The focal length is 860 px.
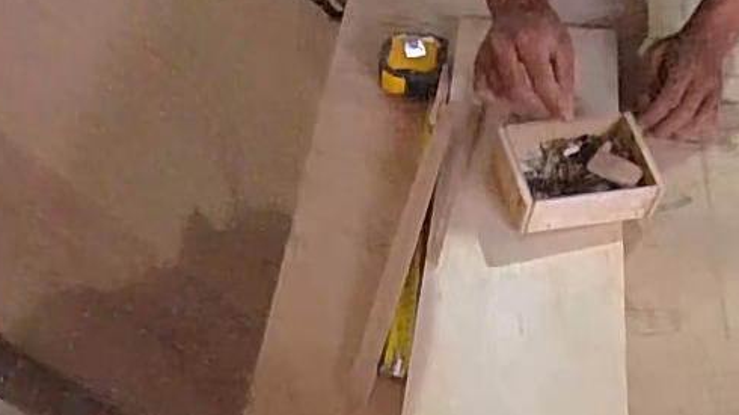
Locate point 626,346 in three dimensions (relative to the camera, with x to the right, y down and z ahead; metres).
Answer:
(0.234, 0.126, 0.779)

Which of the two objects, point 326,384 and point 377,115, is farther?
point 377,115

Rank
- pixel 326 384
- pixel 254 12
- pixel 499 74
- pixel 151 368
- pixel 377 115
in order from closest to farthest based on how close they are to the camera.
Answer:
1. pixel 326 384
2. pixel 499 74
3. pixel 377 115
4. pixel 151 368
5. pixel 254 12

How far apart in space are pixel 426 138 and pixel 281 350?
290 millimetres

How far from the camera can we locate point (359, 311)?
0.808 meters

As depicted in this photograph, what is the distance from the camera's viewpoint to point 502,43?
2.781ft

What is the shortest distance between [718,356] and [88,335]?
86.5cm

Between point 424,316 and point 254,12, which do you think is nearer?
point 424,316

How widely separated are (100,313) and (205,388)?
195mm

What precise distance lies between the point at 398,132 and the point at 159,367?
58.8cm

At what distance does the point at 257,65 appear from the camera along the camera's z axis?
6.121 ft

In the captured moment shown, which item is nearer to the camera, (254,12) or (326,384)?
(326,384)

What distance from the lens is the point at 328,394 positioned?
76.0cm

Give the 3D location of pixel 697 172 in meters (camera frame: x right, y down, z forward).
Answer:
(0.350, -0.037, 0.914)

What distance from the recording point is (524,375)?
75.3 cm

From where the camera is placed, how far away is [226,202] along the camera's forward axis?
63.48 inches

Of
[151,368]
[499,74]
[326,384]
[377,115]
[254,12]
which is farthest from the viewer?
[254,12]

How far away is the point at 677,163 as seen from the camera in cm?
92.0

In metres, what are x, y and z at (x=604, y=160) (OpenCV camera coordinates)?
(0.238, -0.047, 0.869)

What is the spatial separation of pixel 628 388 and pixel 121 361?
781 mm

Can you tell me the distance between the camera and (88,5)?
171.5 cm

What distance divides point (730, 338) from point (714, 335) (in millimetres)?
15

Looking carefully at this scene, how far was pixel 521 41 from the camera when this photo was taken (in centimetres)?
84.5
